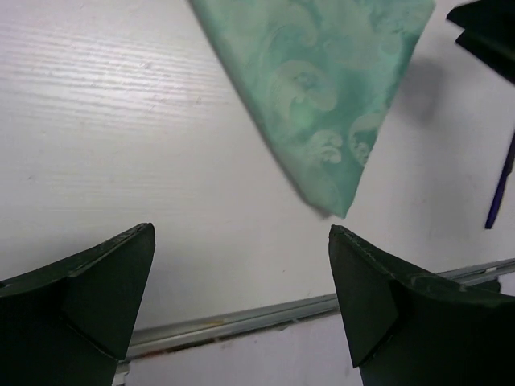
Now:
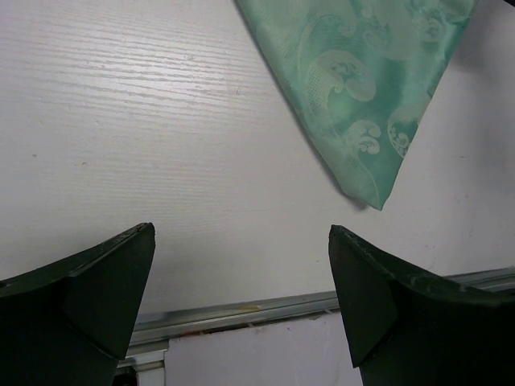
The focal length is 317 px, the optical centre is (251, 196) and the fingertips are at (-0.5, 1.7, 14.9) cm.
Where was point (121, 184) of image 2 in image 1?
[74, 199]
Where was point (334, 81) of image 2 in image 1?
[295, 91]
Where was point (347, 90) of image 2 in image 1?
[308, 100]
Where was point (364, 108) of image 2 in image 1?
[326, 117]
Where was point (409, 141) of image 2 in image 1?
[369, 150]
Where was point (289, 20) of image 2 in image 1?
[249, 29]
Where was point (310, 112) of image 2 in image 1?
[272, 122]
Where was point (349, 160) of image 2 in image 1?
[312, 169]
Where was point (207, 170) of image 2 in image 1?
[167, 182]
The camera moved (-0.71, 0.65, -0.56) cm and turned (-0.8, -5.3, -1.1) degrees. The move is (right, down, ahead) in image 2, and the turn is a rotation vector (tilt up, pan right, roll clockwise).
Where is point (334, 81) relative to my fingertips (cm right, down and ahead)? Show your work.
Match in image 1: (295, 91)
Lens distortion: small
Corrected for the turn = (295, 91) rotated by (0.8, 5.3, 1.1) degrees = (328, 85)
Shift in x = 328 - 334 = -6 px, too small to triangulate
Estimated depth ≈ 30.7 cm
Right of the camera = (x - centre x) × depth / focal length = (334 - 251) × 30.7 / 317 = 8.0 cm
Down from the camera = (y - centre y) × depth / focal length = (81 - 196) × 30.7 / 317 = -11.1 cm
Offset = (right, down, depth) - fingertips = (8.0, -11.1, 30.7) - (-0.5, 1.7, 14.9) = (8.5, -12.8, 15.8) cm
Would closing now pinch that exact spot? no
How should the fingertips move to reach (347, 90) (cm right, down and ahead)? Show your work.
Match in image 1: (308, 100)
Lens distortion: small
Corrected for the turn = (308, 100) rotated by (0.8, 5.3, 1.1) degrees = (341, 94)
Shift in x = 341 - 347 = -6 px, too small to triangulate
Estimated depth ≈ 30.9 cm
Right of the camera = (x - centre x) × depth / focal length = (347 - 251) × 30.9 / 317 = 9.4 cm
Down from the camera = (y - centre y) × depth / focal length = (90 - 196) × 30.9 / 317 = -10.3 cm
Offset = (right, down, depth) - fingertips = (9.4, -10.3, 30.9) - (-0.5, 1.7, 14.9) = (9.9, -12.0, 16.0) cm
Would closing now pinch that exact spot? no
